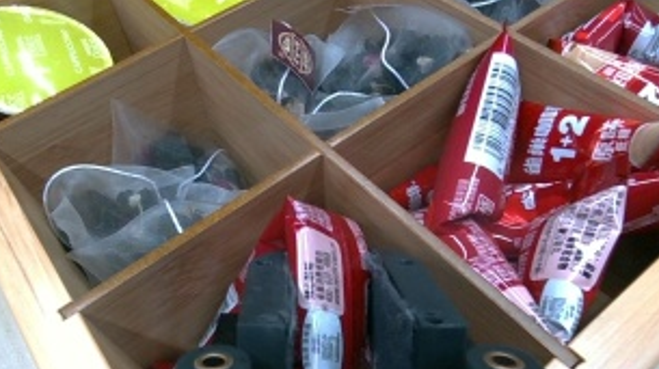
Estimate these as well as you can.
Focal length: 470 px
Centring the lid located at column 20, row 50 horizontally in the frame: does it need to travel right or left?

Right

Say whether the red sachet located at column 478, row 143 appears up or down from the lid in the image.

Down

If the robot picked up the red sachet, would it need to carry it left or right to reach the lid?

Left

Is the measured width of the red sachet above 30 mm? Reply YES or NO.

NO

